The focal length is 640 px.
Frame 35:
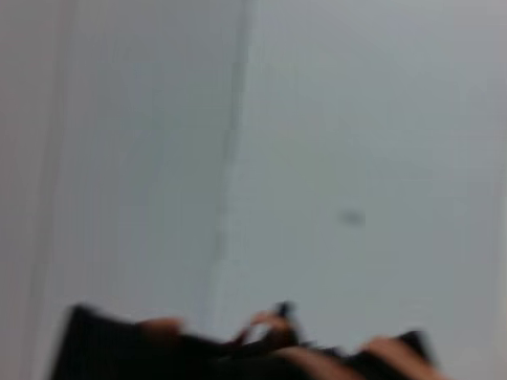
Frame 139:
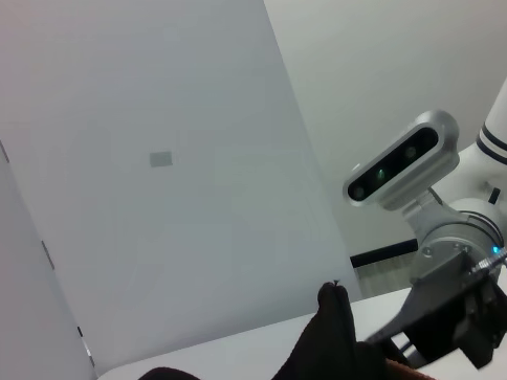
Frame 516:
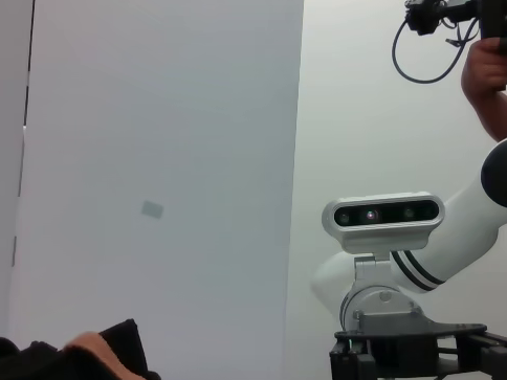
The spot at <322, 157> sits 2244 mm from the camera.
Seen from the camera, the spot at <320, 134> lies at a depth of 2241 mm.
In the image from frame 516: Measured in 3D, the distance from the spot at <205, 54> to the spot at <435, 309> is 1635 mm.
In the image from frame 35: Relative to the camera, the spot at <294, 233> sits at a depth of 958 mm.
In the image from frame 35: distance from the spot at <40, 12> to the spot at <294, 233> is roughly 485 mm
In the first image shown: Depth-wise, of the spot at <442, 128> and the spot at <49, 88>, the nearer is the spot at <49, 88>.
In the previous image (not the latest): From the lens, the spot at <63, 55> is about 840 mm away.
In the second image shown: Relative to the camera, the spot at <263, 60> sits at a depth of 838 mm.
